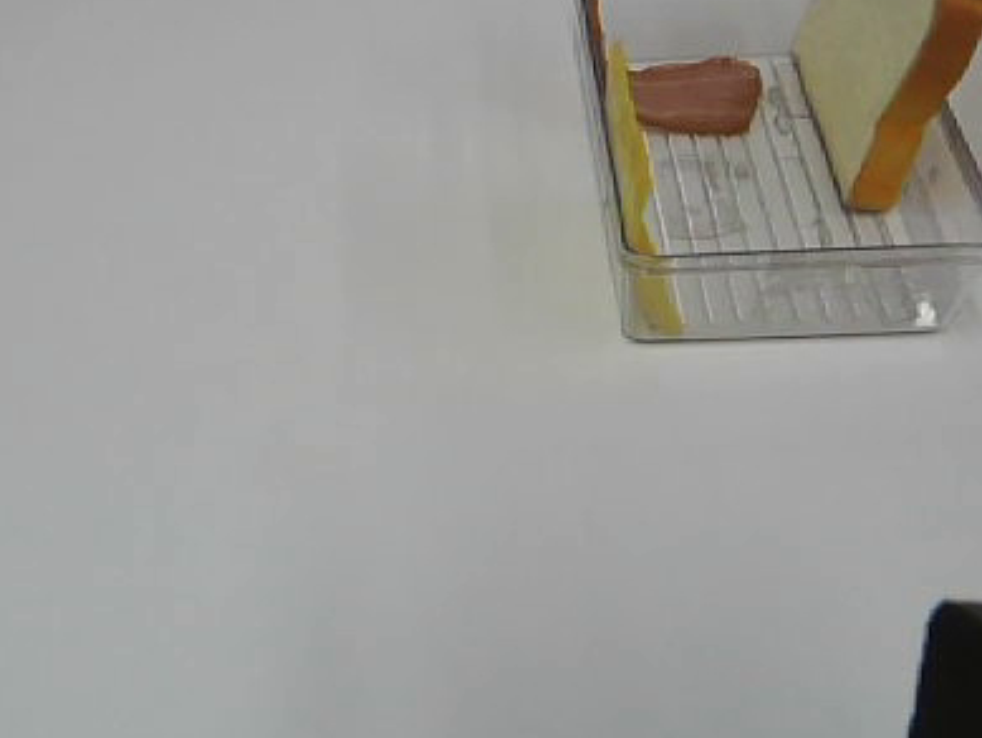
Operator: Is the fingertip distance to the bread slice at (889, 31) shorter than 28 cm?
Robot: No
